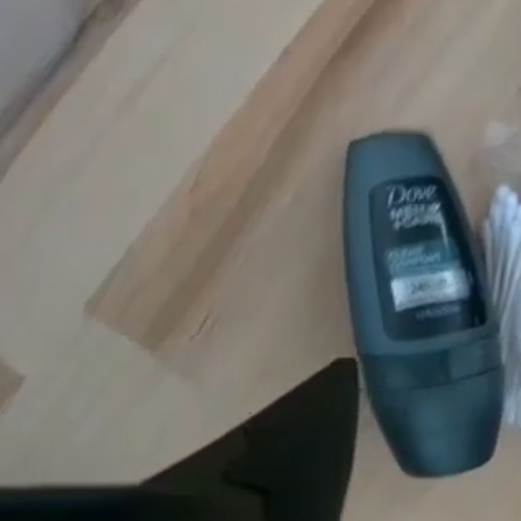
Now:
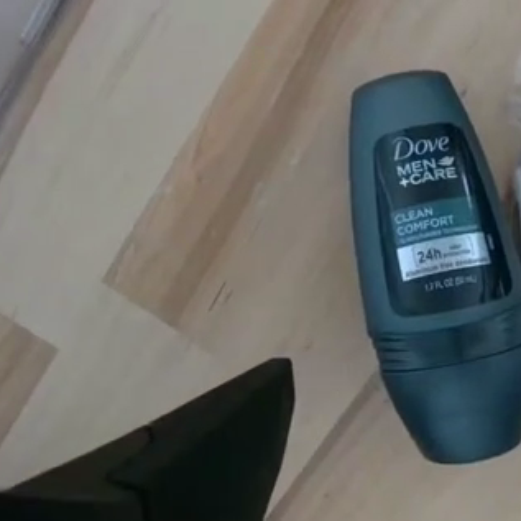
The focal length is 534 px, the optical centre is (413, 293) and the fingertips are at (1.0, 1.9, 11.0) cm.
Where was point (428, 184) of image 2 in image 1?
[418, 227]
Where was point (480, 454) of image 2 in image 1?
[459, 467]
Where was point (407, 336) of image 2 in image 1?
[399, 358]
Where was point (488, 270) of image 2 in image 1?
[468, 302]
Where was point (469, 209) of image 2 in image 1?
[450, 250]
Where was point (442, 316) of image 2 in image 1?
[429, 341]
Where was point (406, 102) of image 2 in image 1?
[397, 157]
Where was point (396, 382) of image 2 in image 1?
[386, 400]
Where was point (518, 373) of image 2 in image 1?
[491, 394]
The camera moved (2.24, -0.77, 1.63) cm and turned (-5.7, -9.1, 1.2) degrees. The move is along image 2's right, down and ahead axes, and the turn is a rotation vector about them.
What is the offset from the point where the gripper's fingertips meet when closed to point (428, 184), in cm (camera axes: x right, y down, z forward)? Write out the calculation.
Match in image 1: (418, 227)
Lens distortion: small
With the camera's turn undone = (418, 227) rotated by (5.7, 9.1, -1.2) degrees = (503, 170)
Disparity in x = 503 - 428 = 75 px
Pixels from centre = 503 - 413 = 90 px
Depth = (focal length * move right - pixels from centre * move ahead) / disparity = (534 * 2.24 - 90 * 1.63) / 75 = (1196.16 - 146.7) / 75 = 1049.46 / 75 = 14.0 cm
Right of the camera = (x - centre x) * depth / focal length = (428 - 413) * 14.0 / 534 = 0.4 cm
Down from the camera = (y - centre y) * depth / focal length = (184 - 293) * 14.0 / 534 = -2.9 cm
Offset = (right, down, depth) - fingertips = (0.4, -2.9, 14.0) - (1.0, 1.9, 11.0) = (-0.6, -4.8, 3.0) cm
Between the fingers? no
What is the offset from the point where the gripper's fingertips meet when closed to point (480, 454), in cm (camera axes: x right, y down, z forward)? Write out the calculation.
Match in image 1: (459, 467)
Lens distortion: small
With the camera's turn undone = (459, 467) rotated by (5.7, 9.1, -1.2) degrees = (547, 412)
Disparity in x = 547 - 480 = 67 px
Pixels from centre = 547 - 413 = 134 px
Depth = (focal length * move right - pixels from centre * move ahead) / disparity = (534 * 2.24 - 134 * 1.63) / 67 = (1196.16 - 218.42) / 67 = 977.74 / 67 = 14.6 cm
Right of the camera = (x - centre x) * depth / focal length = (480 - 413) * 14.6 / 534 = 1.8 cm
Down from the camera = (y - centre y) * depth / focal length = (454 - 293) * 14.6 / 534 = 4.4 cm
Offset = (right, down, depth) - fingertips = (1.8, 4.4, 14.6) - (1.0, 1.9, 11.0) = (0.8, 2.5, 3.6) cm
Between the fingers? no
